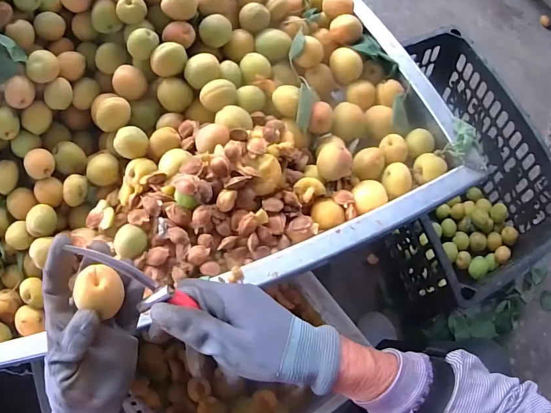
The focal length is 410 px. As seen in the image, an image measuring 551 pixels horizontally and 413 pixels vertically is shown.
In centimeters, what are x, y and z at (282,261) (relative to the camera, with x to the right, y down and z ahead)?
(0.8, 5.4, 39.4)

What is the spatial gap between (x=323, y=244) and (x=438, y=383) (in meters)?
0.180

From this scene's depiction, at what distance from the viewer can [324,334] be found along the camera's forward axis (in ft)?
0.920

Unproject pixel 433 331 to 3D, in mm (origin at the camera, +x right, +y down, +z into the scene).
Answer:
(354, 271, 806)

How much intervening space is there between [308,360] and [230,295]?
7.2 centimetres

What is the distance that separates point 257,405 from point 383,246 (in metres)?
0.436

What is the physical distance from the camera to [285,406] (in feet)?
1.849

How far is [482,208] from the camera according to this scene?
2.756 ft

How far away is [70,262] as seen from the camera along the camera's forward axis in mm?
276

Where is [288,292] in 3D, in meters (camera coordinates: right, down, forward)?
(0.025, 0.142, 0.662)

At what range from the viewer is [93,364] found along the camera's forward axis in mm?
273

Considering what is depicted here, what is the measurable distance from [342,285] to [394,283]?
0.112 m

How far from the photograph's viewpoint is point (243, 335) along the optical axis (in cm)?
26.1

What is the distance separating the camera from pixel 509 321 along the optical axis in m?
0.806

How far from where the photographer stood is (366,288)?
83.8 cm

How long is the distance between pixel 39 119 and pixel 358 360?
1.410ft

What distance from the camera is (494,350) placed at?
2.582 ft

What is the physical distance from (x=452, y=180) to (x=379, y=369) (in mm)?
241
